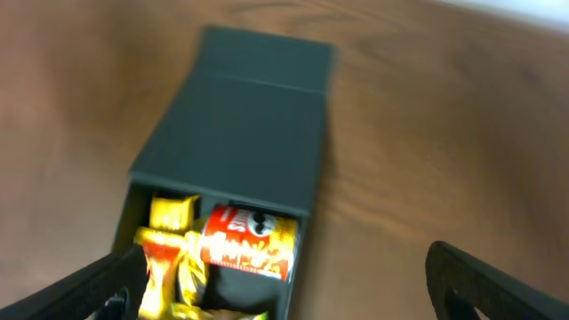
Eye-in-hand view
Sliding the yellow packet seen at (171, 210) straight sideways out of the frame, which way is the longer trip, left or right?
Right.

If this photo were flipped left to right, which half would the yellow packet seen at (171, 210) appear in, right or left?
Right.

